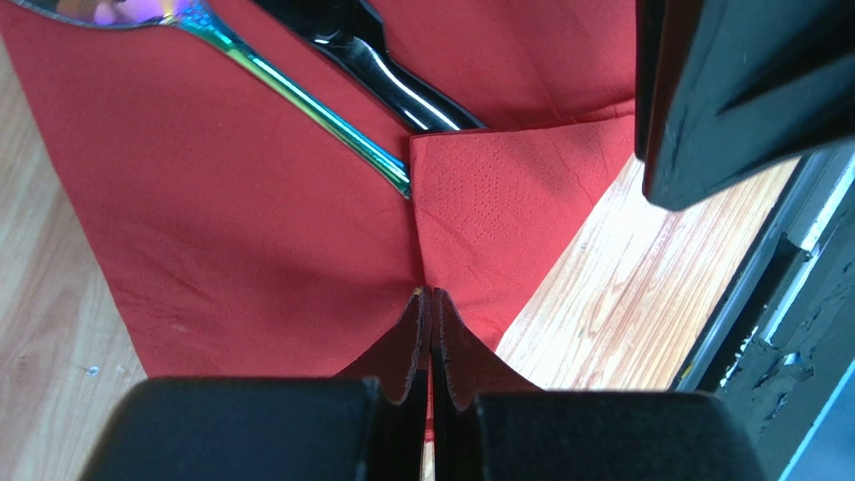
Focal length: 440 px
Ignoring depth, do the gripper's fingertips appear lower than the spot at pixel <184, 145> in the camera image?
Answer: Yes.
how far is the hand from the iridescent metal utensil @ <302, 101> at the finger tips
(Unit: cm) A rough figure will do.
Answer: 8 cm away.
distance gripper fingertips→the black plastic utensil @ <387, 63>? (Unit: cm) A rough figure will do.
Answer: Distance is 8 cm.
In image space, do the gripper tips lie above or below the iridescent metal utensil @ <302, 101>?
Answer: The gripper tips appear below the iridescent metal utensil @ <302, 101> in the shot.
